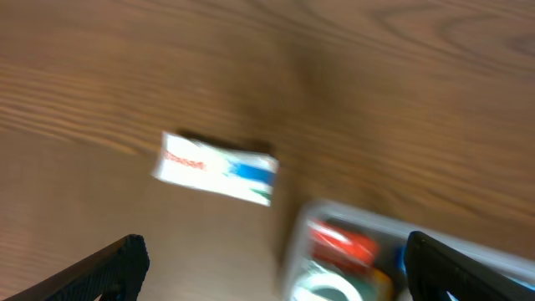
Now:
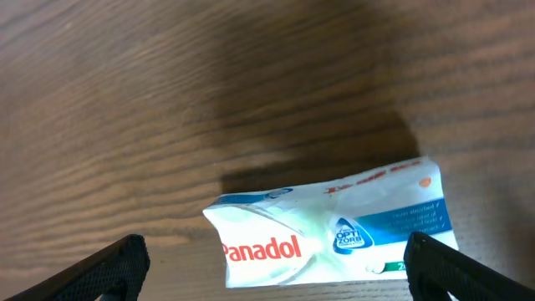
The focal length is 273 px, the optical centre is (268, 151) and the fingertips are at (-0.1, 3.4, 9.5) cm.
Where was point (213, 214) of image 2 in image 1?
[173, 138]
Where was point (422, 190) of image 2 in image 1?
[270, 166]
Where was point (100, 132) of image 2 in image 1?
[120, 73]
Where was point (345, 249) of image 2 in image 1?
[229, 174]
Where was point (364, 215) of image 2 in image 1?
[244, 165]
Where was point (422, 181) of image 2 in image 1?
[271, 163]
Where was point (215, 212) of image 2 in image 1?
[174, 137]
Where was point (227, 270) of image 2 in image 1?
[162, 165]
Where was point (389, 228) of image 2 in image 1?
[252, 174]
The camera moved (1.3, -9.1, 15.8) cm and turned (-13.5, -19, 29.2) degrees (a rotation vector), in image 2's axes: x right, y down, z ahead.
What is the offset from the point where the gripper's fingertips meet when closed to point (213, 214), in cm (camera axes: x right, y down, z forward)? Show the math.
In image 1: (173, 138)
Lens distortion: small
Without the rotation = (173, 138) rotated by (13.5, 19, -29.2) degrees = (252, 101)
Disparity in y = 101 - 214 = -113 px
Pixels from centre = 101 - 151 = -50 px
Depth = (focal length · move down - pixels from centre · move ahead) / disparity = (273 · (-9.1) - (-50) · 15.8) / (-113) = (-2484.3 - (-790)) / (-113) = -1694.3 / (-113) = 15.0 cm
Right of the camera = (x - centre x) · depth / focal length = (213 - 268) · 15.0 / 273 = -3.0 cm
Down from the camera = (y - centre y) · depth / focal length = (214 - 151) · 15.0 / 273 = 3.5 cm
Offset = (right, down, depth) - fingertips = (-3.0, 3.5, 15.0) - (-0.1, 3.4, 9.5) = (-2.9, 0.1, 5.5) cm
Between the fingers? no
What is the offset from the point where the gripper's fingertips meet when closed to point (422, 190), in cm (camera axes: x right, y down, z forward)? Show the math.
In image 1: (270, 166)
Lens distortion: small
Without the rotation = (270, 166) rotated by (13.5, 19, -29.2) degrees = (352, 75)
Disparity in y = 75 - 190 = -115 px
Pixels from centre = 75 - 151 = -76 px
Depth = (focal length · move down - pixels from centre · move ahead) / disparity = (273 · (-9.1) - (-76) · 15.8) / (-115) = (-2484.3 - (-1200.8)) / (-115) = -1283.5 / (-115) = 11.2 cm
Right of the camera = (x - centre x) · depth / focal length = (422 - 268) · 11.2 / 273 = 6.3 cm
Down from the camera = (y - centre y) · depth / focal length = (190 - 151) · 11.2 / 273 = 1.6 cm
Offset = (right, down, depth) - fingertips = (6.3, 1.6, 11.2) - (-0.1, 3.4, 9.5) = (6.4, -1.8, 1.7) cm
Between the fingers? no
